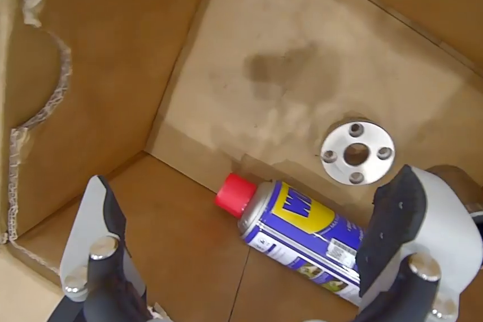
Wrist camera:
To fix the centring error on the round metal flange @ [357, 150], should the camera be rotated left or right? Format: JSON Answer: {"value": "right"}
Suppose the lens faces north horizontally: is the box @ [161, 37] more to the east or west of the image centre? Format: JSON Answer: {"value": "west"}
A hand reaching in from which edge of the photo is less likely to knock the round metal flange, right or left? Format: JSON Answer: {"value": "left"}
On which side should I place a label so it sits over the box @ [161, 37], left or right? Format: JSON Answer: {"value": "left"}
